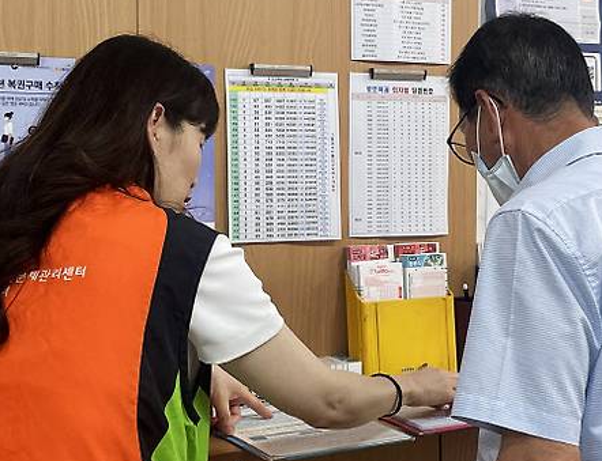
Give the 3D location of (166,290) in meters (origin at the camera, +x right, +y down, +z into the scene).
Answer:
(-0.16, 0.07, 1.16)

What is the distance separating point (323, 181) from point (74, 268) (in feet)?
3.58

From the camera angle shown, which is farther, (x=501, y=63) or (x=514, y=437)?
(x=501, y=63)

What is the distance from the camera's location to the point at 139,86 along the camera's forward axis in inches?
52.4

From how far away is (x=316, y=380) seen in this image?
52.6 inches

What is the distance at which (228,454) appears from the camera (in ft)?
5.49

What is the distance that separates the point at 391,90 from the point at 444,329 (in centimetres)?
58

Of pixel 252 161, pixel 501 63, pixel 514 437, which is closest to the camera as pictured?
pixel 514 437

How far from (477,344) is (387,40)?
121 centimetres

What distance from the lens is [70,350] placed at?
1.11 metres

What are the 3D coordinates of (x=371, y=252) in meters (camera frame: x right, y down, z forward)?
(0.16, 0.05, 2.17)

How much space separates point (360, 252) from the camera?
2.16m

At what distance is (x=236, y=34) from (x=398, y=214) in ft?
1.85

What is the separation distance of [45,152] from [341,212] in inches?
40.4

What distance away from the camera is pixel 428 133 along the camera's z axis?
7.48ft

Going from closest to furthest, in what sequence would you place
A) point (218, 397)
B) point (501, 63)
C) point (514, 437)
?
point (514, 437) → point (501, 63) → point (218, 397)

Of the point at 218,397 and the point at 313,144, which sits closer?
the point at 218,397

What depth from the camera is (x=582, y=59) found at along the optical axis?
139cm

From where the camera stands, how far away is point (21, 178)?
123 cm

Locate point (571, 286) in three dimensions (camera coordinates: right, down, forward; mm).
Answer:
(327, 68, 1134)

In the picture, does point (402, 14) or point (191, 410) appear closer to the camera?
point (191, 410)

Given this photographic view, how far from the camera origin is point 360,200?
2.22 m

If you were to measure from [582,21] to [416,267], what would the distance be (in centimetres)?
93
